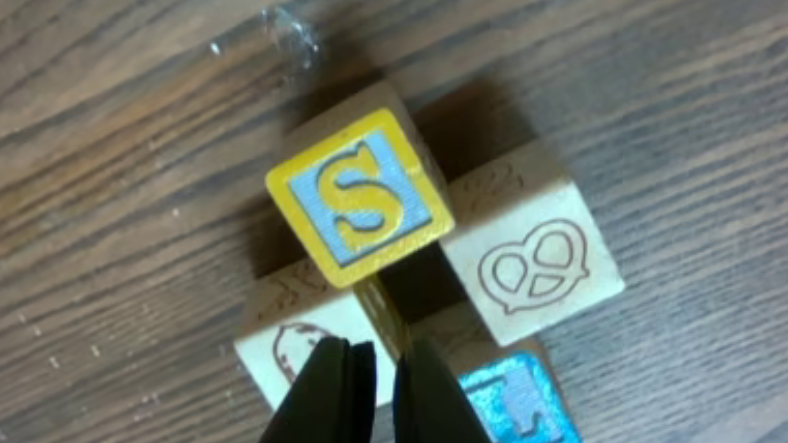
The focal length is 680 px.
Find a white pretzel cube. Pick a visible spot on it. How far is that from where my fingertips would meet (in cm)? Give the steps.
Where the fingertips would meet: pixel (353, 374), depth ≈ 9.5 cm
White pretzel cube: pixel (526, 247), depth ≈ 13.8 cm
Ahead = object depth - fingertip depth = 13.8 - 9.5 = 4.3 cm
Right of the fingertips ≈ 3.5 cm
Down from the fingertips ≈ -1.1 cm
Total distance = √(ahead² + right² + down²) = √(4.3² + 3.5² + (-1.1)²) = 5.7 cm
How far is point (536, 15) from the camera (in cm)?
15.5
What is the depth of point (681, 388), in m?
0.179
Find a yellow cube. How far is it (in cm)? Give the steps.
Pixel: (354, 187)
Edges: (292, 227), (424, 151)
Apparent size = √((424 - 292)² + (227 - 151)²) = 152 px
Real size ≈ 3.1 cm
Depth = focal length × real size / apparent size = 680 × 3.1 / 152 = 13.9 cm
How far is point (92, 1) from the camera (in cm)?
15.9
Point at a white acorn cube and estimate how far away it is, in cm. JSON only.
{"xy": [300, 311], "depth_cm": 14.6}
